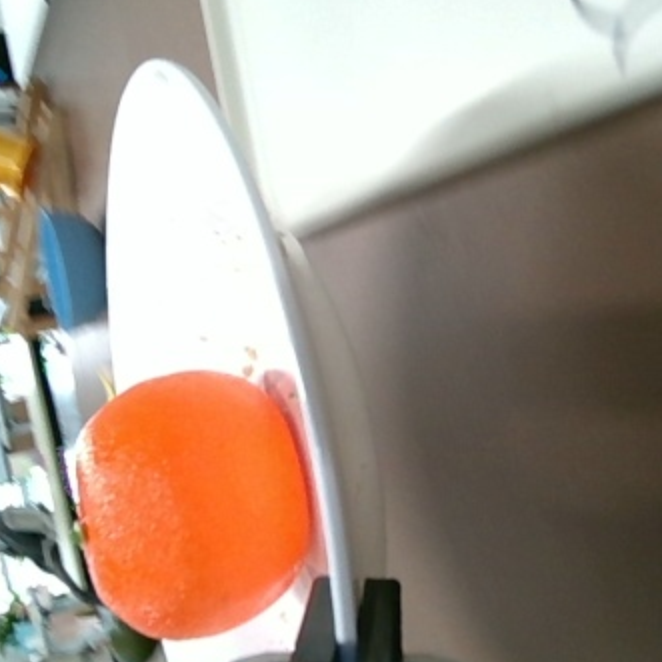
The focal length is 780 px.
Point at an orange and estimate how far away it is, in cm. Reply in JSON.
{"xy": [189, 467], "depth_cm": 19.3}
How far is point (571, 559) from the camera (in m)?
0.262
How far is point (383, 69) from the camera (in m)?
0.300
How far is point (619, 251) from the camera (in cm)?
21.9
